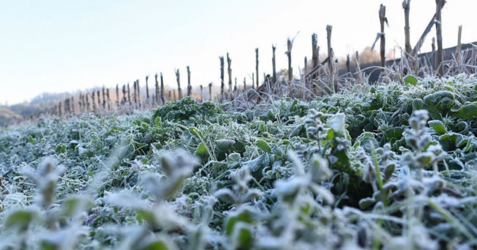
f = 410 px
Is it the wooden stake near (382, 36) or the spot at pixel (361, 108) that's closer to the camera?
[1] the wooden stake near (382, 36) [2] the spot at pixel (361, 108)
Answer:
2
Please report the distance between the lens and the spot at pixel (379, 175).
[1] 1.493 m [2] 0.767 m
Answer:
2
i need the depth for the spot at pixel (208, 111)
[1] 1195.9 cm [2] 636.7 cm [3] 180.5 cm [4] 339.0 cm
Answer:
3
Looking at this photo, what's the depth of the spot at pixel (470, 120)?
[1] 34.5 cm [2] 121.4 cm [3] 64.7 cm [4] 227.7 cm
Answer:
2
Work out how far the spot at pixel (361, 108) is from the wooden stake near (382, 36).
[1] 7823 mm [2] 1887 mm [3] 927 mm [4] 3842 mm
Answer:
3
